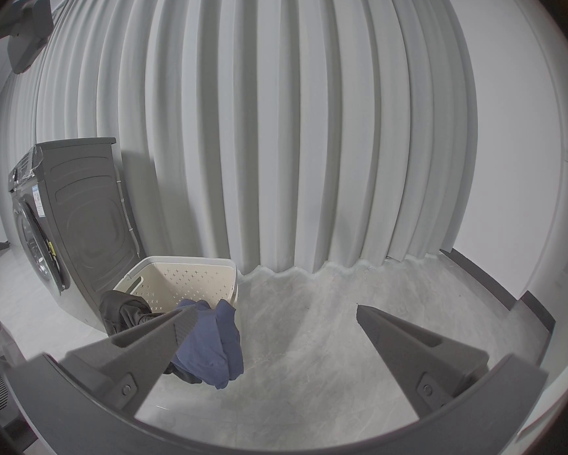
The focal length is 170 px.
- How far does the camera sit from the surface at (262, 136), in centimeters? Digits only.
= 74.6
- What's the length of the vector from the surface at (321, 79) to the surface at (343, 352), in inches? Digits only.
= 45.3
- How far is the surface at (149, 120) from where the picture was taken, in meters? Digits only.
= 0.611
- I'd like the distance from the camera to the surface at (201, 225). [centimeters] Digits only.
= 86.2
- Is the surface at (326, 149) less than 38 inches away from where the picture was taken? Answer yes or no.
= yes
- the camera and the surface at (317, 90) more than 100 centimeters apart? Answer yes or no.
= no
